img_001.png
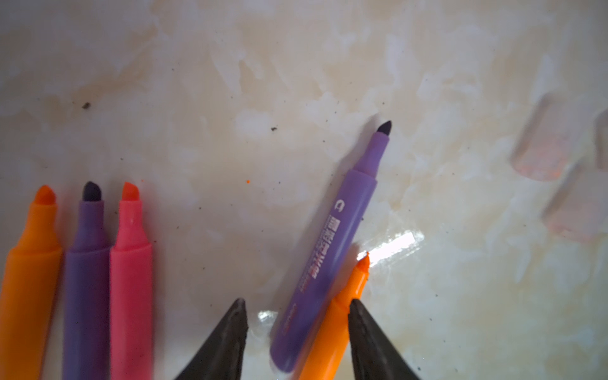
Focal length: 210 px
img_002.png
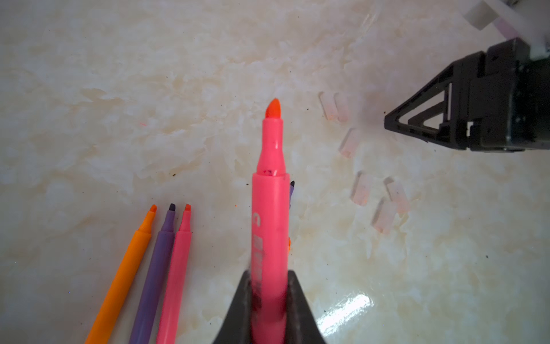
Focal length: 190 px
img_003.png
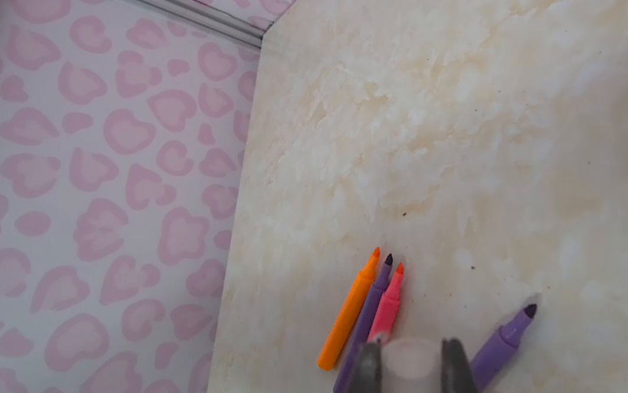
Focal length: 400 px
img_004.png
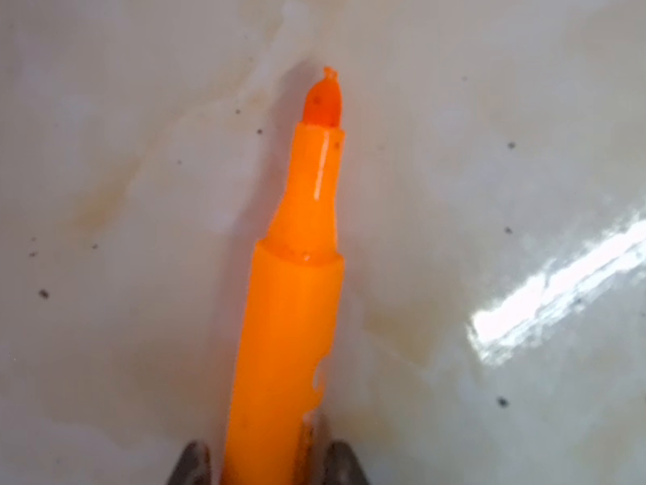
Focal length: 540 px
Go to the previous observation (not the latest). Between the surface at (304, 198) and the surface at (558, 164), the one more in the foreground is the surface at (558, 164).
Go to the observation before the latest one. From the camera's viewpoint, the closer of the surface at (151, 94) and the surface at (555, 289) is the surface at (555, 289).
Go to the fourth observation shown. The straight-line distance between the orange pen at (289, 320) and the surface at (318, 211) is 0.016 meters.
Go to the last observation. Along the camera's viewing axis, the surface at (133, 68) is 0.089 meters out.
